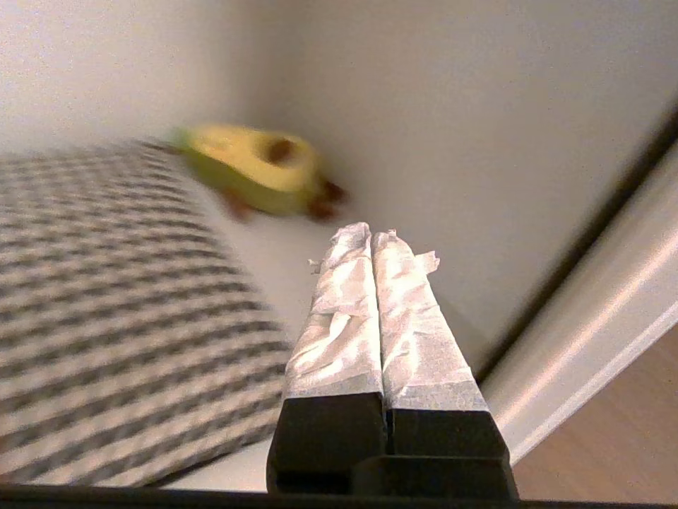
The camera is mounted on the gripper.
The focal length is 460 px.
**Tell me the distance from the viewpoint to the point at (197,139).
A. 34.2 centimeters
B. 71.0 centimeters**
B

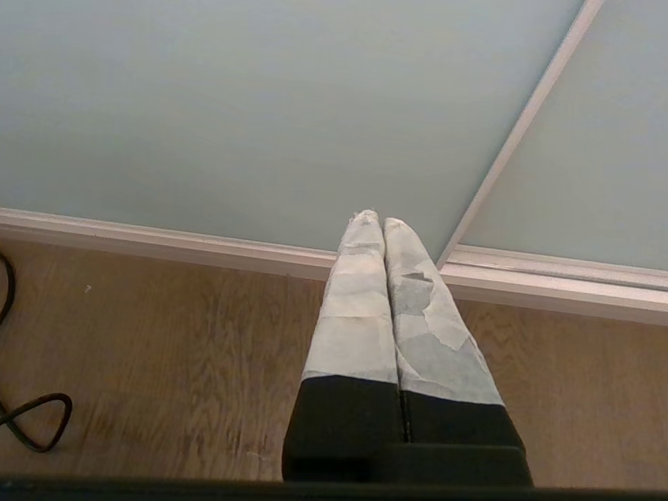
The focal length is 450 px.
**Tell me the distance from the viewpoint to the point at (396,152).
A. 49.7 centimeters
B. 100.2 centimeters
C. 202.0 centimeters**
A

